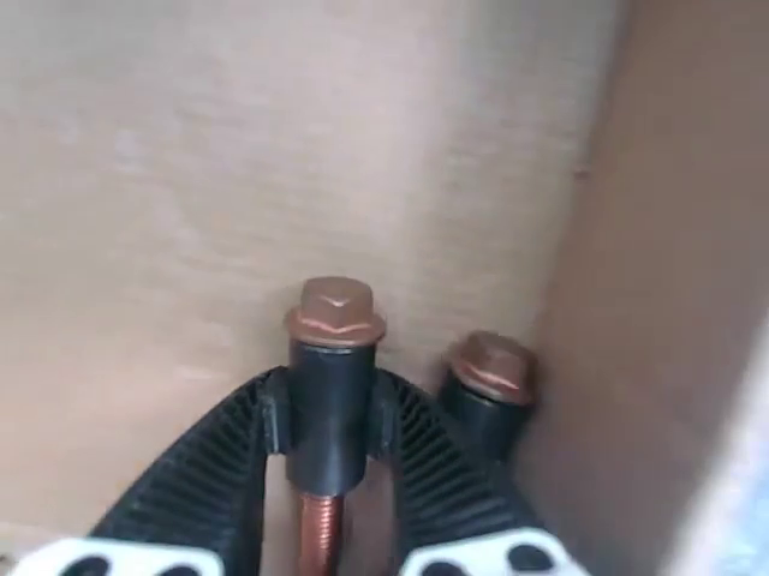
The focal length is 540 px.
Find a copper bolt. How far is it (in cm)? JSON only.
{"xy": [493, 365], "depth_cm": 12.2}
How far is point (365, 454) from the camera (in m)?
0.120
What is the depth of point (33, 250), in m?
0.130
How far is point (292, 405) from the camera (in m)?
0.115
